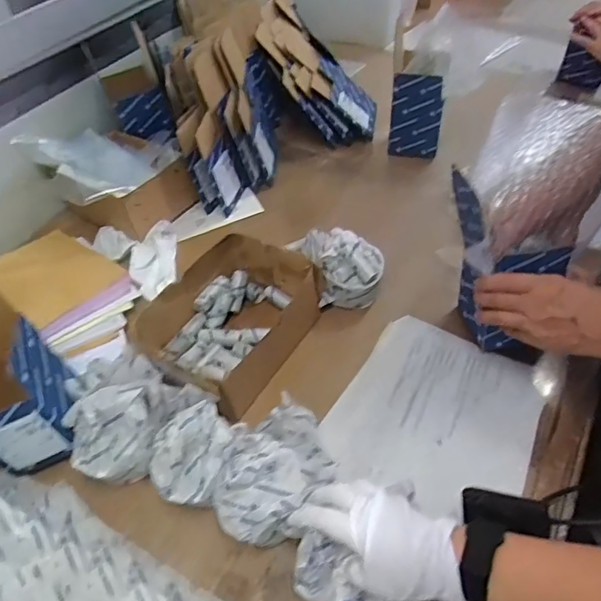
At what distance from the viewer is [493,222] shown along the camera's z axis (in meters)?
0.553

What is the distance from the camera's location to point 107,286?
2.503ft

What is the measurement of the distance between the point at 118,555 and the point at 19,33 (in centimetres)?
74.9

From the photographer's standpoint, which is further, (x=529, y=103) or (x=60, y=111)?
(x=60, y=111)

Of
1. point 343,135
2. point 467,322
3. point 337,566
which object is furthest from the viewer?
point 343,135

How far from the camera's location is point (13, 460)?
58.0 centimetres

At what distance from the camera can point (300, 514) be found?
1.538ft

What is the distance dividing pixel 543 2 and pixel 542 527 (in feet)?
5.288

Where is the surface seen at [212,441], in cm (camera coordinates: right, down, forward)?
(-9.3, 14.9, 54.8)

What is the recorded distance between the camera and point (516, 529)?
417mm

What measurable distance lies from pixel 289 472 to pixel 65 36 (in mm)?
775

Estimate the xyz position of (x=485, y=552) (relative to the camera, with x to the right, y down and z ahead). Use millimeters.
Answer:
(140, 191, 393)

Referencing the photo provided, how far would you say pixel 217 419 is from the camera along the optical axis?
0.551 metres

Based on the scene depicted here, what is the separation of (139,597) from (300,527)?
17.0 cm

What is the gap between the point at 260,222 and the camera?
92.6cm

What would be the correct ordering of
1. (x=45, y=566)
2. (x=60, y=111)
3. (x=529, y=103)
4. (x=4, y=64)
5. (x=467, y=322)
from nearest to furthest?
(x=45, y=566) < (x=529, y=103) < (x=467, y=322) < (x=4, y=64) < (x=60, y=111)

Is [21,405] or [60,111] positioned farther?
[60,111]

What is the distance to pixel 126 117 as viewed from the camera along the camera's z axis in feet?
3.011

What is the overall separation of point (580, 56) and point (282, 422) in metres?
1.068

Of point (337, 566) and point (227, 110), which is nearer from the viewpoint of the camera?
point (337, 566)

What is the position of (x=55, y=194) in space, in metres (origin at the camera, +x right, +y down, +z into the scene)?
(-0.433, -0.186, 0.916)

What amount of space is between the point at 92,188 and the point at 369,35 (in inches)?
37.50

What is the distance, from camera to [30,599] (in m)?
0.493
